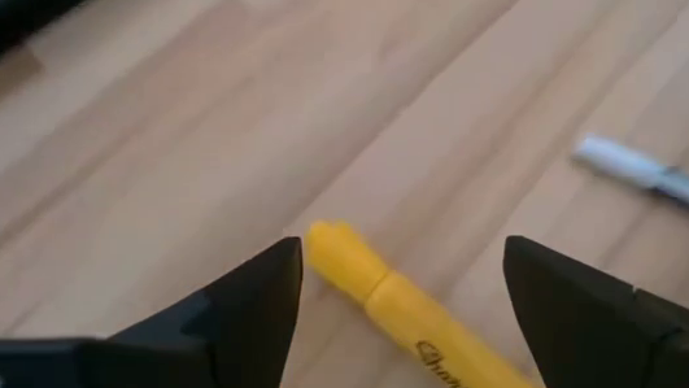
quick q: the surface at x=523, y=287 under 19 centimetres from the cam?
Yes.
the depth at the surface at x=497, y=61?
16.7 centimetres.
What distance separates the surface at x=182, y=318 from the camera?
6.6 centimetres.
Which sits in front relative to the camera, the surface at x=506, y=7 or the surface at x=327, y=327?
The surface at x=327, y=327.
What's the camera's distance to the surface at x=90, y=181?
15.4 centimetres.
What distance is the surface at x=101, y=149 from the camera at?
15.7 centimetres.
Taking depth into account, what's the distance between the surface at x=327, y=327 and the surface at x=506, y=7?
15.0 centimetres.
